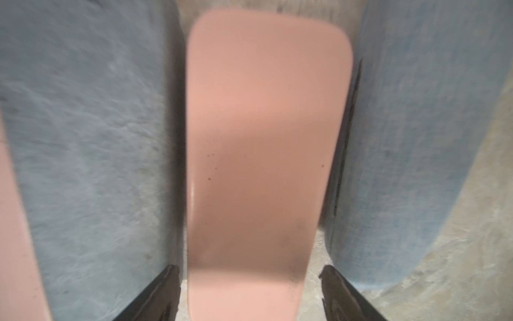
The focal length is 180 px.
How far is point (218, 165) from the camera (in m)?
0.076
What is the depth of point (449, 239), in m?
0.135
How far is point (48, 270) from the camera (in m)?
0.092
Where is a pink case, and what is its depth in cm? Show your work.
Position in the image: (266, 111)
Opposite edges: (187, 164), (331, 164)
Apparent span = 331 − 187 = 144 px
Real span ≈ 6.2 cm
Distance from the camera = focal length × real span ÷ apparent span = 180 × 6.2 ÷ 144 = 7.8 cm
